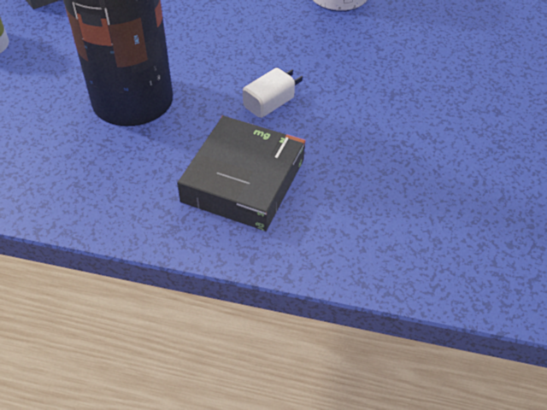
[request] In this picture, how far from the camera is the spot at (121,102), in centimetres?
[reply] Close to 56.1 centimeters.
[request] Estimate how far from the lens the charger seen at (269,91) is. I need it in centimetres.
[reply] Maybe 57.9 centimeters.
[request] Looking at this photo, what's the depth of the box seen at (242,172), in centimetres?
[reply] It's about 51.4 centimeters away.
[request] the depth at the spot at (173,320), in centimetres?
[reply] It's about 130.8 centimeters away.
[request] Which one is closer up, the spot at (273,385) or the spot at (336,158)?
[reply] Should be the spot at (336,158).
